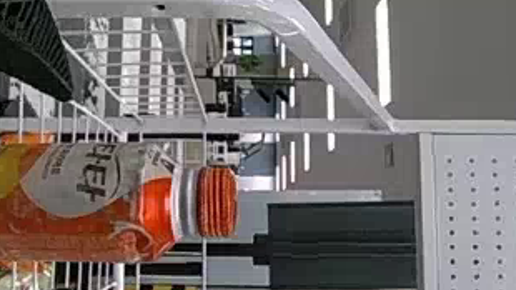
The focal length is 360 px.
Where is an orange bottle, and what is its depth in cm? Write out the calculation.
Position in the image: (74, 202)
Edge pixels: (101, 144), (101, 260)
Span in pixels = 260 - 144 = 116 px
True span ~ 5.8 cm
Distance from the camera = focal length * true span / span in pixels = 360 * 5.8 / 116 = 18.0 cm
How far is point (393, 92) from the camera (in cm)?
374.3
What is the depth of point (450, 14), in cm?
286.9
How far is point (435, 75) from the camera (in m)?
3.043
